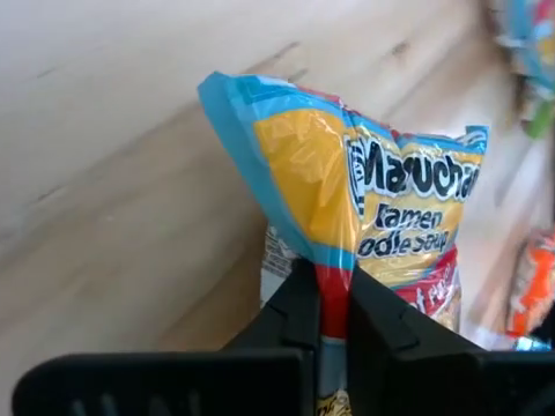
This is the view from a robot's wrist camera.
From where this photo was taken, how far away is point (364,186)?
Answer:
I'd say 9.8 centimetres.
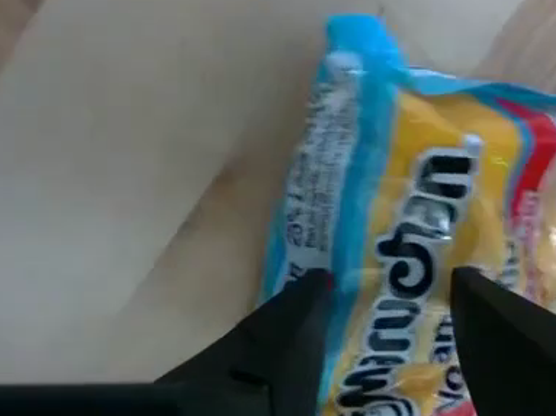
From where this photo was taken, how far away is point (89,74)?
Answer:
I'd say 8.4 centimetres.
